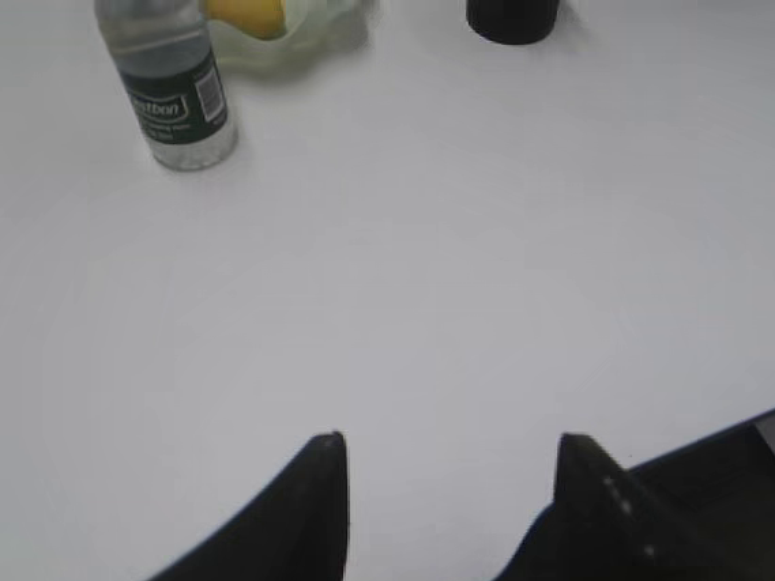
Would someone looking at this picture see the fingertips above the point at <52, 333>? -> no
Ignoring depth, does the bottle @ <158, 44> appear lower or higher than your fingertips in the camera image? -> higher
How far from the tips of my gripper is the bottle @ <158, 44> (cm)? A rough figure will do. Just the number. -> 36
